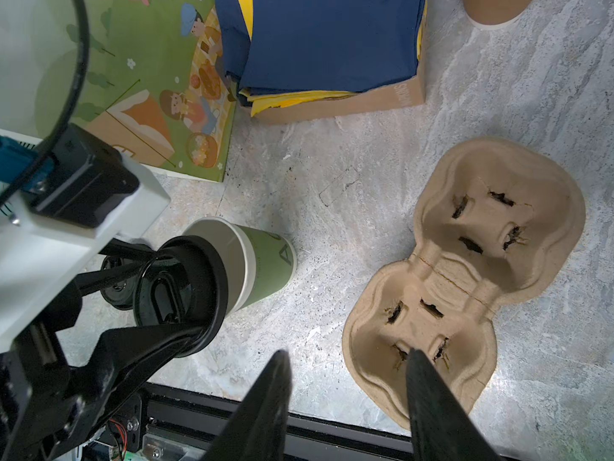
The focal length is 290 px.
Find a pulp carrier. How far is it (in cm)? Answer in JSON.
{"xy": [501, 234], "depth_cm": 24.3}
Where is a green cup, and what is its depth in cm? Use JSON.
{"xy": [265, 260], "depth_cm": 27.5}
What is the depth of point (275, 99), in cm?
31.1
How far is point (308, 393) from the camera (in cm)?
32.5
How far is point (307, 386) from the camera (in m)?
0.326
